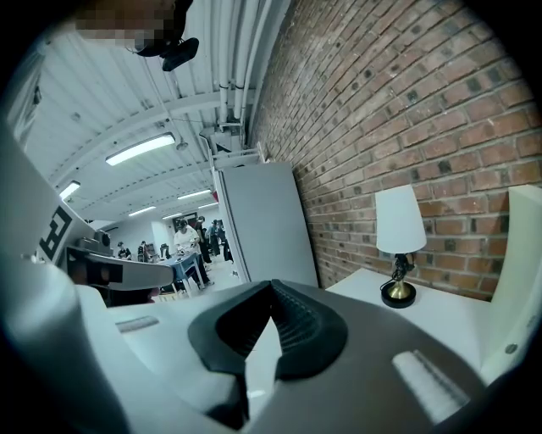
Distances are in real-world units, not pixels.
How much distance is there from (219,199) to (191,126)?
198.4 centimetres

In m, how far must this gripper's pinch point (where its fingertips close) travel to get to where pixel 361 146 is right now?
0.617

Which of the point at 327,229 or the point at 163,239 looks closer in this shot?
the point at 327,229

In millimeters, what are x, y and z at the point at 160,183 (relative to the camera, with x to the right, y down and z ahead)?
(-2995, -893, 2850)

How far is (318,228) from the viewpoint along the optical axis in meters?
0.896

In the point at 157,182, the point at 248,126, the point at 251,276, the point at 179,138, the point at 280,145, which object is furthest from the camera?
the point at 157,182

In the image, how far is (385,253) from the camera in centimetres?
43.3

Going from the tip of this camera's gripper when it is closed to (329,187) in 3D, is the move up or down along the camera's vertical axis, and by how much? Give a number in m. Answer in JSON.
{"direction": "up", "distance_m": 0.216}

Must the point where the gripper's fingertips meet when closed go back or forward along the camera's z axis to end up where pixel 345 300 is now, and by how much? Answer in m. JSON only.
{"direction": "back", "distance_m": 0.045}

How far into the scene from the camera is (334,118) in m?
0.503

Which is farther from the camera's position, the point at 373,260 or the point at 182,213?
the point at 182,213

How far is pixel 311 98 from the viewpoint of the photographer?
57.6 centimetres

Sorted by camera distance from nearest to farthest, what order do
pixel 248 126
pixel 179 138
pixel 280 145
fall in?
pixel 280 145, pixel 179 138, pixel 248 126

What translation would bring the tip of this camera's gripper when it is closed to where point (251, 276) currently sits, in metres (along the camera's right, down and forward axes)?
(-0.114, 0.346, 0.686)

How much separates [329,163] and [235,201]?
0.595 m

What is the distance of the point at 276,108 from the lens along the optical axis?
962 mm

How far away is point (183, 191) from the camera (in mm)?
3336

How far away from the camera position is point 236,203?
0.794m

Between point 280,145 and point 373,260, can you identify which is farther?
point 280,145

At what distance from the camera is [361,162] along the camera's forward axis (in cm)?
46.1

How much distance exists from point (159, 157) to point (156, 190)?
1.305 meters

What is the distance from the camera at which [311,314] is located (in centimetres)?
5.6

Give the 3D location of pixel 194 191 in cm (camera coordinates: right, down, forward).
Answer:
(-220.0, -70.3, 341.6)

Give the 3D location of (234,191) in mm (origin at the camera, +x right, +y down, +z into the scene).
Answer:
(-226, -153, 793)

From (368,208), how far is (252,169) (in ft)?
2.321

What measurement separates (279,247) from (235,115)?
1688 mm

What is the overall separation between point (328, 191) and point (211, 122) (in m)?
2.255
